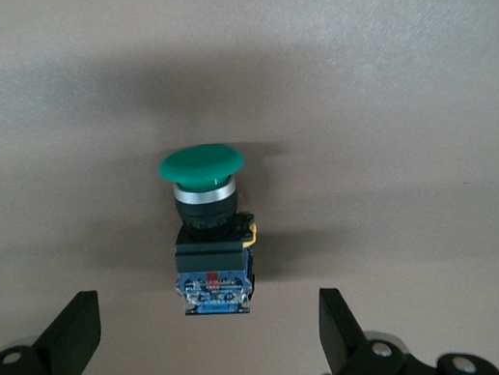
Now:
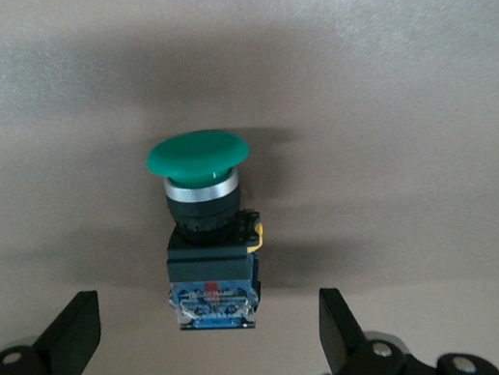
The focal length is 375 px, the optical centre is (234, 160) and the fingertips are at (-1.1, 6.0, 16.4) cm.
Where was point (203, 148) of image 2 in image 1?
[206, 159]
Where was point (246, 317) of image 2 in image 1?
[242, 304]
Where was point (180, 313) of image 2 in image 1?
[185, 300]
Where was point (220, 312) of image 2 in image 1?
[219, 299]
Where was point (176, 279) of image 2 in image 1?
[182, 270]
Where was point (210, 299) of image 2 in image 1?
[211, 287]
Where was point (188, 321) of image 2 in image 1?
[192, 307]
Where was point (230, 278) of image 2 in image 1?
[228, 269]
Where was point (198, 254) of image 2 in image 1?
[201, 248]
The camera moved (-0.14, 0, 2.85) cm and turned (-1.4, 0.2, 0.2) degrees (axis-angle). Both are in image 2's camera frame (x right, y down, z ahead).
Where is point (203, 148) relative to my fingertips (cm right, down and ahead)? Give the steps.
In image 1: (206, 159)
Lens distortion: small
With the camera's turn undone = (206, 159) rotated by (1.4, -0.2, -0.2) degrees = (205, 150)
Disparity in x = 205 - 203 = 2 px, too small to triangulate
Estimated depth ~ 14.5 cm
Right of the camera = (x - centre x) * depth / focal length = (203 - 234) * 14.5 / 375 = -1.2 cm
Down from the camera = (y - centre y) * depth / focal length = (148 - 160) * 14.5 / 375 = -0.5 cm
Offset = (right, down, depth) - fingertips = (-1.2, -0.5, 14.5) - (-1.1, 6.0, 16.4) = (-0.1, -6.5, -1.9) cm
Between the fingers? no
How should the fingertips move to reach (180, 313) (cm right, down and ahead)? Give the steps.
In image 1: (185, 300)
Lens distortion: small
With the camera's turn undone = (185, 300) rotated by (1.4, -0.2, -0.2) degrees = (185, 290)
Disparity in y = 290 - 313 = -23 px
Pixels from centre = 290 - 160 = 130 px
Depth = (focal length * move down - pixels from centre * move ahead) / disparity = (375 * 0 - 130 * 2.85) / (-23) = (0 - 370.5) / (-23) = -370.5 / (-23) = 16.1 cm
Right of the camera = (x - centre x) * depth / focal length = (180 - 234) * 16.1 / 375 = -2.3 cm
Down from the camera = (y - centre y) * depth / focal length = (313 - 160) * 16.1 / 375 = 6.6 cm
Offset = (right, down, depth) - fingertips = (-2.3, 6.6, 16.1) - (-1.1, 6.0, 16.4) = (-1.2, 0.6, -0.3) cm
Between the fingers? yes
